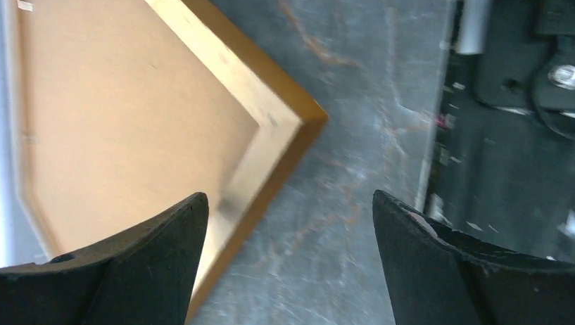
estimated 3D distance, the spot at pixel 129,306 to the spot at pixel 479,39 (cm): 18.4
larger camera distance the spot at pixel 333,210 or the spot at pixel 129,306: spot at pixel 333,210
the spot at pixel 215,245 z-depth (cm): 16.2
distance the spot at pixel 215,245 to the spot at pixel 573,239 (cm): 17.4
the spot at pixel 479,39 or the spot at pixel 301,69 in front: spot at pixel 479,39
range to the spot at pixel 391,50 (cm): 17.6
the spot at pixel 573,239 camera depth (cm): 13.9
